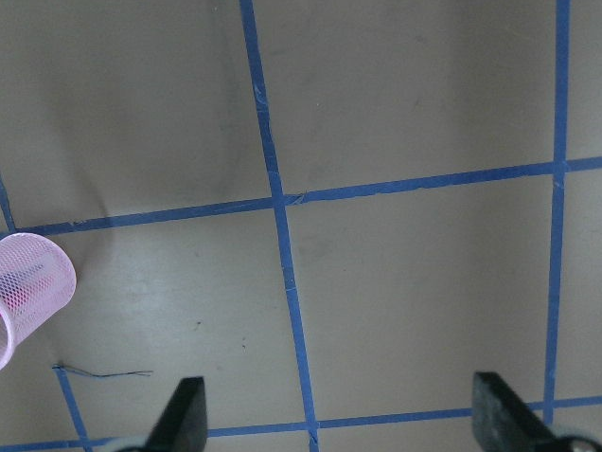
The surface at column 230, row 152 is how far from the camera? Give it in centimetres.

37.3 cm

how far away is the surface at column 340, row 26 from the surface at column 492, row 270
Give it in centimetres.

24.6 cm

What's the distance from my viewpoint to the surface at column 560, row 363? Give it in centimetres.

41.9 cm

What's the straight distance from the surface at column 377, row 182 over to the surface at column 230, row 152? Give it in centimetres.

12.7 cm

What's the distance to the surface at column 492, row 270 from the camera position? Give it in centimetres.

39.4 cm

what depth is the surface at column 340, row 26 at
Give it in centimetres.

33.9 cm

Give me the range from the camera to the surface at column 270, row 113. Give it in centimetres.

36.2 cm

